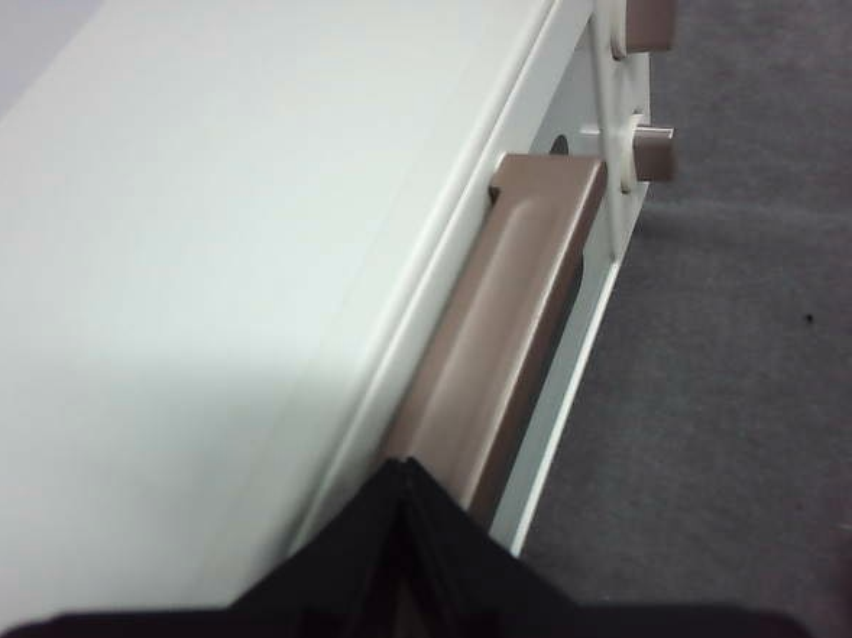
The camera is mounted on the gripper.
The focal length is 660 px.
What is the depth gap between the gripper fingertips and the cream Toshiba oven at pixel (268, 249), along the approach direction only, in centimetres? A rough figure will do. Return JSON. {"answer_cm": 6}
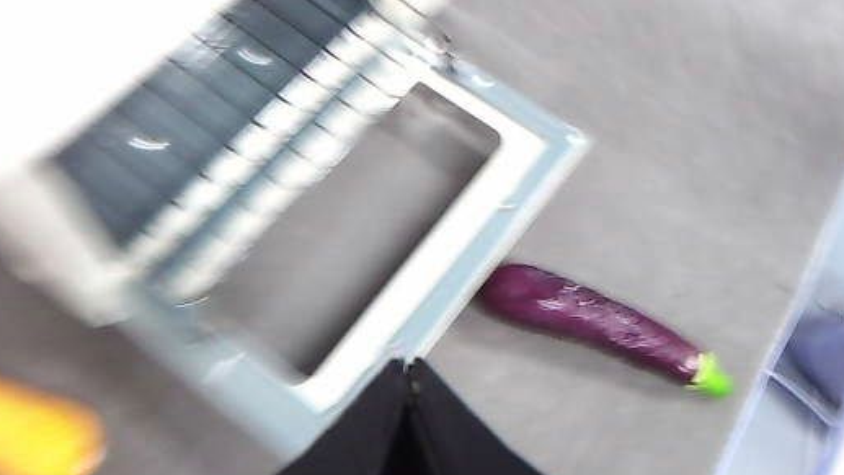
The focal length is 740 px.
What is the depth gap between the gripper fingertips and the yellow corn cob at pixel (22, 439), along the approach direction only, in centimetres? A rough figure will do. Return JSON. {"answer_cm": 23}
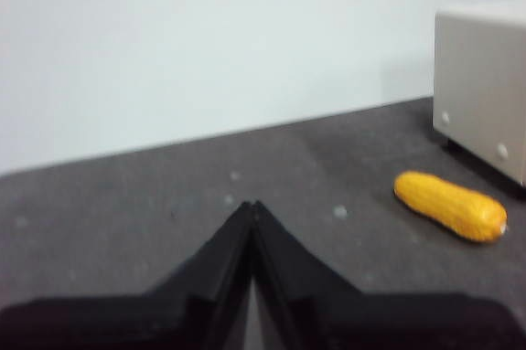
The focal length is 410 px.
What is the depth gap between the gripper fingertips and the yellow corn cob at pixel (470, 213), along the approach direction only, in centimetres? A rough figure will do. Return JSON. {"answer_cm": 24}
